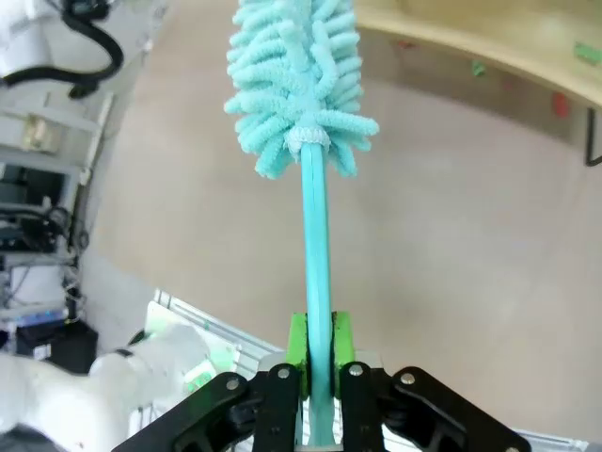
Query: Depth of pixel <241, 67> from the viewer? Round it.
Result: About 0.13 m.
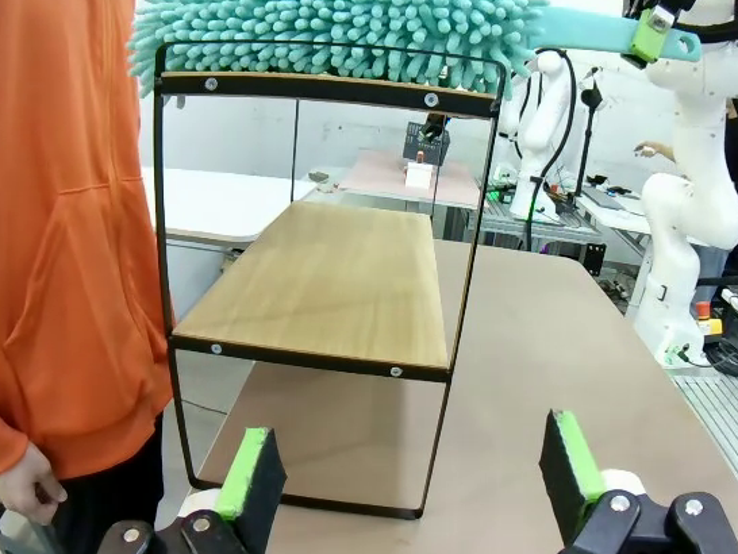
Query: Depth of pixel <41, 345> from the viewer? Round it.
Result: About 0.42 m.
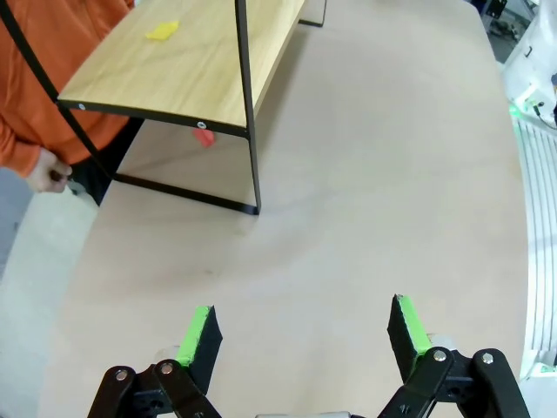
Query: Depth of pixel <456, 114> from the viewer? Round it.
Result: About 0.45 m.
